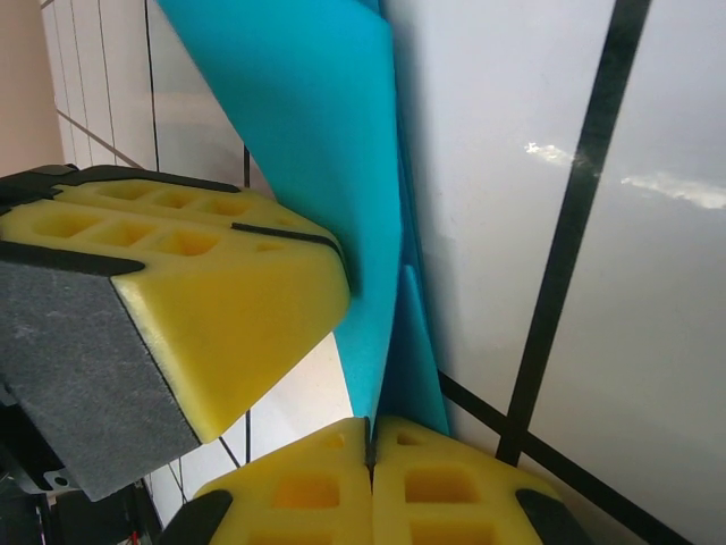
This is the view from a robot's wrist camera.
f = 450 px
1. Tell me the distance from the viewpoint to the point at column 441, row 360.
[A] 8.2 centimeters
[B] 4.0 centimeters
A
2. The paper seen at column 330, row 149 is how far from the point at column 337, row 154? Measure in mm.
2 millimeters.
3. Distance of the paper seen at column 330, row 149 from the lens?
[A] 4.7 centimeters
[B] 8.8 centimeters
B
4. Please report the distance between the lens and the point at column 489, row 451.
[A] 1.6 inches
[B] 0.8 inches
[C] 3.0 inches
C
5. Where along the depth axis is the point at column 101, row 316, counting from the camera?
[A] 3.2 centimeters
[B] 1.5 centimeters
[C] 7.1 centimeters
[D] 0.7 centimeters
C
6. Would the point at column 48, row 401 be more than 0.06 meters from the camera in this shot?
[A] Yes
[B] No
A
